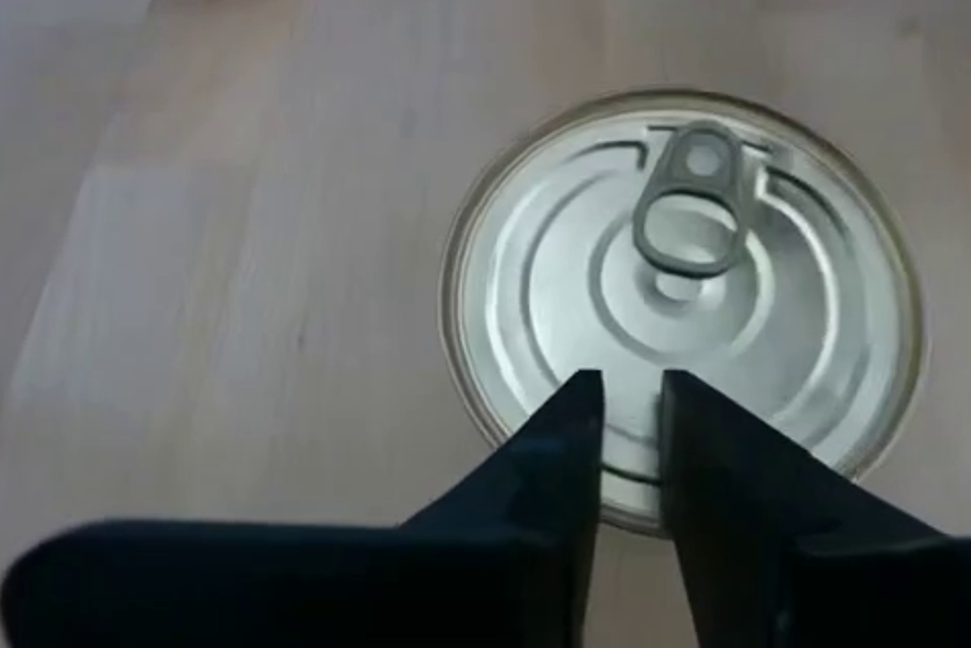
Is the can seen at [677, 238] beyond where the jaws end up after a 3.9 cm advance along their pointing direction? Return a boolean. False
How far do I need to slide sideways to line up with the can seen at [677, 238]? Right by 0.9 cm.
Check the wrist cam and decide if the hand goes up or down to aim at the can seen at [677, 238]. Up.
